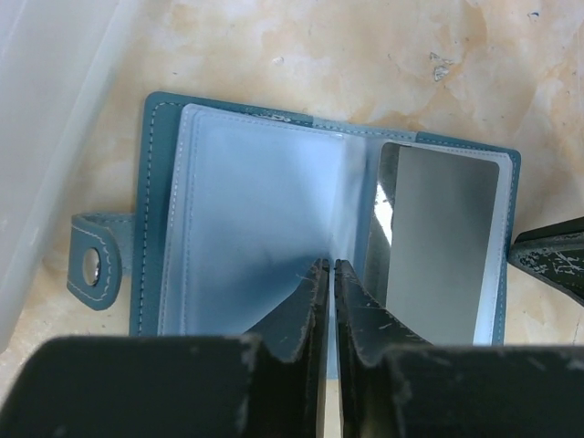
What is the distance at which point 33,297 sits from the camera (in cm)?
13.8

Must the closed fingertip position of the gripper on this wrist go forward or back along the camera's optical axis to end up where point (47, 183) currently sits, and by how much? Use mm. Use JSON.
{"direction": "back", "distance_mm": 42}

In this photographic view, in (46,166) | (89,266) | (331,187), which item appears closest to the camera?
(46,166)

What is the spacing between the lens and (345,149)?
0.485 feet

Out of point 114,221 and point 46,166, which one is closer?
point 46,166

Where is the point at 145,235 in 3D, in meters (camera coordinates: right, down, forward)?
(-0.049, 0.006, 0.138)

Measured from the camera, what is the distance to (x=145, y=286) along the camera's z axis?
13.8cm

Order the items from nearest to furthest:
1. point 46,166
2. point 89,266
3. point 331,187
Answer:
point 46,166 → point 89,266 → point 331,187

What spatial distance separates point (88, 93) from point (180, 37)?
4.7cm

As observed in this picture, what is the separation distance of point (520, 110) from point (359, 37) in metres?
0.09

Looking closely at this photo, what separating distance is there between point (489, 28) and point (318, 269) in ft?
0.43

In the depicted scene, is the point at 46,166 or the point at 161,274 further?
the point at 161,274

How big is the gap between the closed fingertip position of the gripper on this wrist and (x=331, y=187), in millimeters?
31

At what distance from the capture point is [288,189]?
14.5cm

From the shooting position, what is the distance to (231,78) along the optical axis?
0.478 ft

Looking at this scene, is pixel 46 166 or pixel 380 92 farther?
pixel 380 92

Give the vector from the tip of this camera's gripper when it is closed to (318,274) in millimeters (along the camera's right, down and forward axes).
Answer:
(-6, -1, -17)

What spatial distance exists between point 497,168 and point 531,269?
0.05 m

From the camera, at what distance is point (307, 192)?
146 millimetres

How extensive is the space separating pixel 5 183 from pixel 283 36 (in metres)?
0.10

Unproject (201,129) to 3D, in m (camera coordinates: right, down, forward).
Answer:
(-0.030, -0.030, 0.137)

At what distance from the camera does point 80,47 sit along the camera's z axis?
10.3 cm

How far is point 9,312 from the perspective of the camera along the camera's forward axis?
0.11m

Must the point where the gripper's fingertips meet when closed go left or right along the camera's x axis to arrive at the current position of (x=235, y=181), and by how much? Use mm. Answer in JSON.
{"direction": "left", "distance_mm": 34}

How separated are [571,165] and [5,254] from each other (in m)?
0.23

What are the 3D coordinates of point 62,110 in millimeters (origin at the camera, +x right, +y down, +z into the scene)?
(-57, -27, 104)

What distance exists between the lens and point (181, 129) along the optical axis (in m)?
0.14
